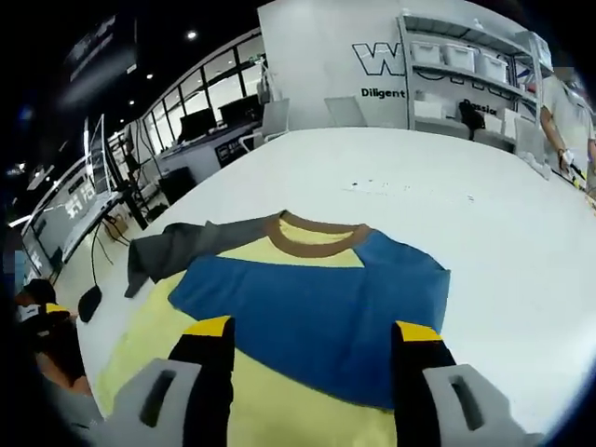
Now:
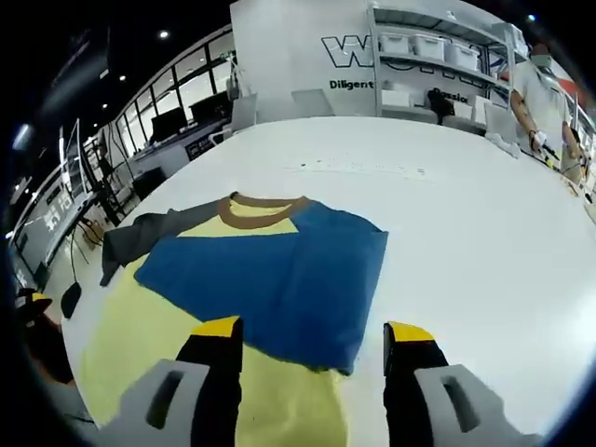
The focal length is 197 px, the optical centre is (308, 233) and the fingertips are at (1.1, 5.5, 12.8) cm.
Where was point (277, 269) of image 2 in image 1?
[343, 308]
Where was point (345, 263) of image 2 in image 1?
[413, 305]
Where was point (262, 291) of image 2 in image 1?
[328, 332]
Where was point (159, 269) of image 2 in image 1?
[198, 293]
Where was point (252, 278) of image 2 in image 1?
[316, 318]
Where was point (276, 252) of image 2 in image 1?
[339, 289]
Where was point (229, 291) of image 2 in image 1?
[289, 330]
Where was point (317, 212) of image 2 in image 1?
[380, 244]
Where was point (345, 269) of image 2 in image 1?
[414, 312]
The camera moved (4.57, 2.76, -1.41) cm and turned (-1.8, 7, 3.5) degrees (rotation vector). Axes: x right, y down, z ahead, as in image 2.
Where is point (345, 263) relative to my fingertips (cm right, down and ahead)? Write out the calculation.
In image 1: (413, 305)
Lens distortion: too large to triangulate
Estimated depth ≈ 18.1 cm
Right of the camera = (x − centre x) × depth ÷ focal length = (345 − 308) × 18.1 ÷ 197 = 3.4 cm
Down from the camera = (y − centre y) × depth ÷ focal length = (263 − 233) × 18.1 ÷ 197 = 2.8 cm
Offset = (right, down, depth) − fingertips = (3.4, 2.8, 18.1) − (1.1, 5.5, 12.8) = (2.3, -2.7, 5.3) cm
Would closing now pinch that exact spot? no
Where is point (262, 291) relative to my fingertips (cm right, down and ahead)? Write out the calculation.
In image 1: (328, 332)
Lens distortion: too large to triangulate
Estimated depth ≈ 16.9 cm
Right of the camera ≈ -4.2 cm
Down from the camera ≈ 5.2 cm
Offset = (right, down, depth) − fingertips = (-4.2, 5.2, 16.9) − (1.1, 5.5, 12.8) = (-5.3, -0.3, 4.1) cm
Would closing now pinch that exact spot? no
